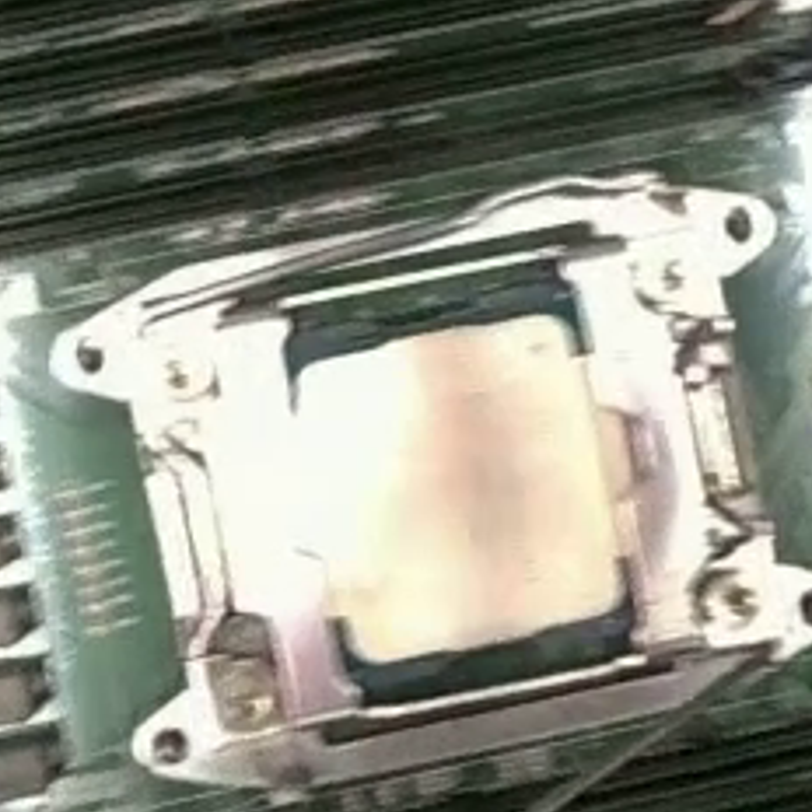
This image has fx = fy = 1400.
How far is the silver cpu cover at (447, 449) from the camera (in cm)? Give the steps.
Physical size ≈ 7.5 cm
Opposite edges: (399, 226), (510, 742)
Apparent size = √((510 - 399)² + (742 - 226)²) = 528 px
Depth = focal length × physical size / apparent size = 1400 × 7.5 / 528 = 19.9 cm
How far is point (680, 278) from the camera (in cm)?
19.4
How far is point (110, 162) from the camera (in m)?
0.196
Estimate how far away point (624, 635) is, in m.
0.193
